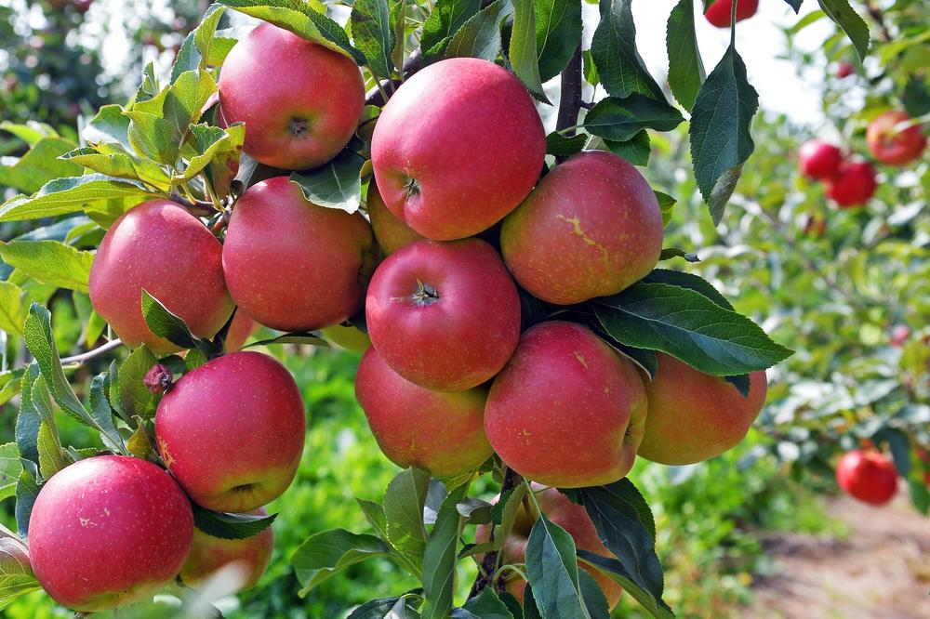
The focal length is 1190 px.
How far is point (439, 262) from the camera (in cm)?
50.3
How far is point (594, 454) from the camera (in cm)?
50.7
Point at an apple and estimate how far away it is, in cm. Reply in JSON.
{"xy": [457, 147], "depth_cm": 48.5}
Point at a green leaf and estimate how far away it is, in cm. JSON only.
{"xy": [687, 328], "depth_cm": 50.4}
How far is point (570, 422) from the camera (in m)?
0.50
